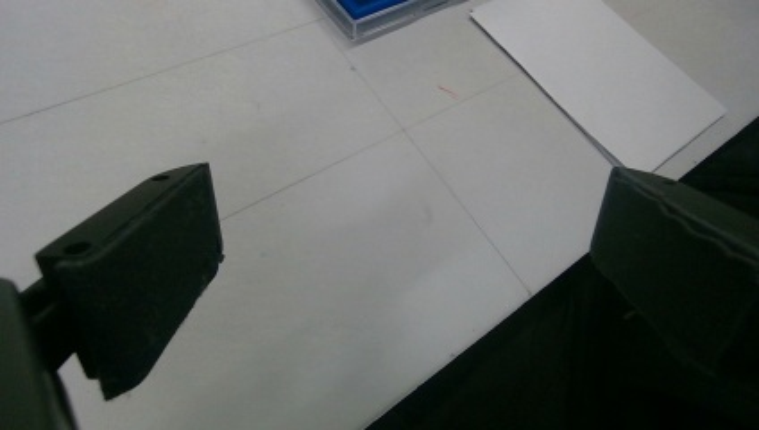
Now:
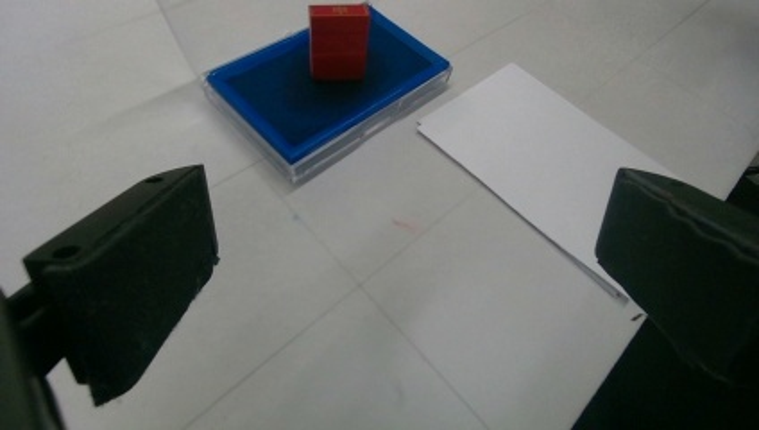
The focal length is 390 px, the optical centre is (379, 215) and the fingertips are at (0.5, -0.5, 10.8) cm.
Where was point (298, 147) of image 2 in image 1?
[363, 5]
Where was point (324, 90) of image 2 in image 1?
out of view
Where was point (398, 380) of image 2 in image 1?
[428, 205]
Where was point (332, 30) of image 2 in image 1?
out of view
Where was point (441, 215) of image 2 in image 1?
[482, 89]
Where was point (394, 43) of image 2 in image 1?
out of view
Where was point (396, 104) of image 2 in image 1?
out of view
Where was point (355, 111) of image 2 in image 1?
out of view
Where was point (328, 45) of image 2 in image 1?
out of view
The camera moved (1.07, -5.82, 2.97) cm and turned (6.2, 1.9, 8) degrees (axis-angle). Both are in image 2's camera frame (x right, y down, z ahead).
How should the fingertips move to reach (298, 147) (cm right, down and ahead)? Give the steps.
Same point in image 1: (363, 5)
Lens distortion: small
Corrected for the turn = (363, 5) rotated by (-6.2, -1.9, -8) degrees = (326, 61)
Disparity in y = 61 − 147 = -86 px
Pixels from centre = 61 − 215 = -154 px
Depth = (focal length × move down − pixels from centre × move ahead) ÷ disparity = (390 × (-5.82) − (-154) × 2.97) ÷ (-86) = (-2269.8 − (-457.38)) ÷ (-86) = -1812.42 ÷ (-86) = 21.1 cm
Right of the camera = (x − centre x) × depth ÷ focal length = (298 − 379) × 21.1 ÷ 390 = -4.4 cm
Down from the camera = (y − centre y) × depth ÷ focal length = (147 − 215) × 21.1 ÷ 390 = -3.7 cm
From the fingertips = (right, down, depth) − fingertips = (-4.4, -3.7, 21.1) − (0.5, -0.5, 10.8) = (-4.9, -3.2, 10.3) cm
Between the fingers? no
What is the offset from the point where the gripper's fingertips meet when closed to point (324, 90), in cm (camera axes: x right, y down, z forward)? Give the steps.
Same point in image 1: out of view, so can't triangulate
Depth ≈ 23.4 cm
Right of the camera = (x − centre x) × depth ÷ focal length = (324 − 379) × 23.4 ÷ 390 = -3.3 cm
Down from the camera = (y − centre y) × depth ÷ focal length = (90 − 215) × 23.4 ÷ 390 = -7.5 cm
From the fingertips = (right, down, depth) − fingertips = (-3.3, -7.5, 23.4) − (0.5, -0.5, 10.8) = (-3.8, -7.0, 12.6) cm
Between the fingers? no
